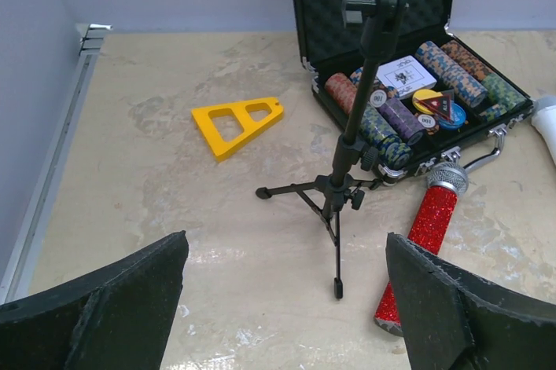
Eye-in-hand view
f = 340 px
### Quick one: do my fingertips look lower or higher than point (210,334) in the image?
Higher.

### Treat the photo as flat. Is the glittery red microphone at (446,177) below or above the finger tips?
Above.

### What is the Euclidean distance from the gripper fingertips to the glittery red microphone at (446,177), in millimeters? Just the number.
333

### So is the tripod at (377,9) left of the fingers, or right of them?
right

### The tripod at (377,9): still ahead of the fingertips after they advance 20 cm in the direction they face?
No.

